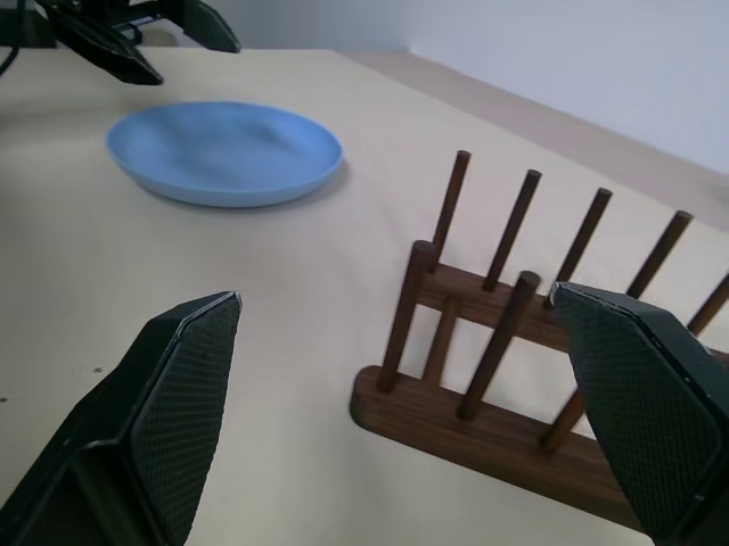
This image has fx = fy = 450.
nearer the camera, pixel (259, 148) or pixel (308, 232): pixel (308, 232)
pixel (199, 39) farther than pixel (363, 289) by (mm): 57
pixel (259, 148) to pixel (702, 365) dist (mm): 398
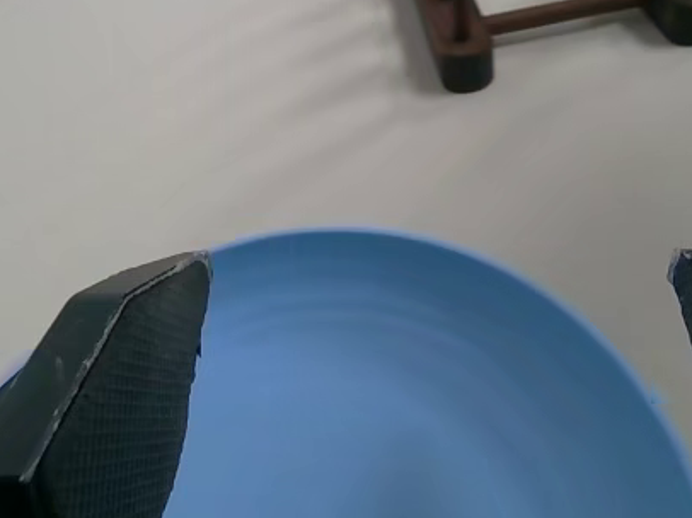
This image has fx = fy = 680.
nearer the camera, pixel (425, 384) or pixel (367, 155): pixel (425, 384)
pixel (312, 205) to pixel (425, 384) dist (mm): 88
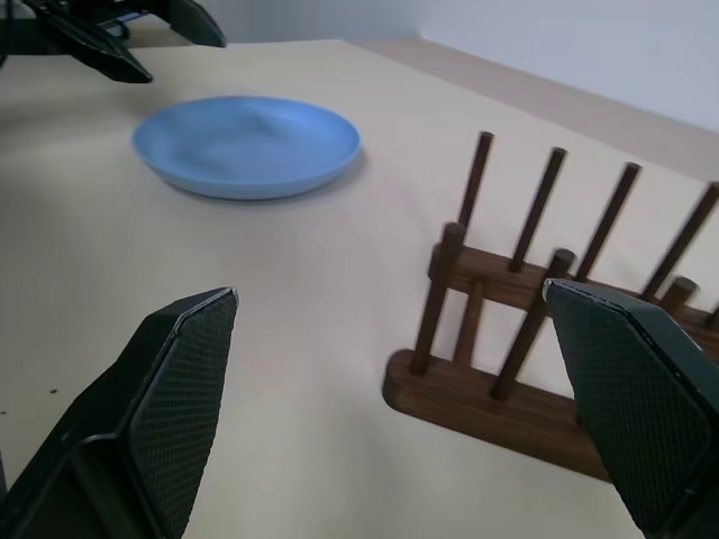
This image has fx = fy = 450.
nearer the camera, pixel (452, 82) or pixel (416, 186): pixel (416, 186)
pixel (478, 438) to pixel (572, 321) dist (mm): 121
